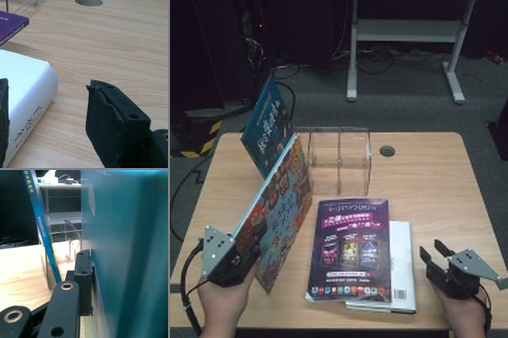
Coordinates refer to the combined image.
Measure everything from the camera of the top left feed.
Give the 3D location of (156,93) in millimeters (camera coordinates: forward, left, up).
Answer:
(246, -68, -10)

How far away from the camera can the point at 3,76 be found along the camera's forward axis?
16.8 centimetres

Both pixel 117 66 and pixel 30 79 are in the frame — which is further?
pixel 117 66

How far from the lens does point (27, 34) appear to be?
308 millimetres

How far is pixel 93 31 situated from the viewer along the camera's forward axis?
0.34 metres

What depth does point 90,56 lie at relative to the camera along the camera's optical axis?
0.936 feet

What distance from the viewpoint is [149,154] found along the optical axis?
0.07 m

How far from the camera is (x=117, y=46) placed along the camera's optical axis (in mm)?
313

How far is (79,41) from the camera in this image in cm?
31.1

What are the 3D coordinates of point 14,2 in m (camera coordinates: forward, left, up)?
(0.301, 0.092, 0.109)

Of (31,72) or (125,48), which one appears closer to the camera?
(31,72)

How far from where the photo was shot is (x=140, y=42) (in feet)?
1.08

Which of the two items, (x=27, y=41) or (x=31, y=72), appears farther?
(x=27, y=41)

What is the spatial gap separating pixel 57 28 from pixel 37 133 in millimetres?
194

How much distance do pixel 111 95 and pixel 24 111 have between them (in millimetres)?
81
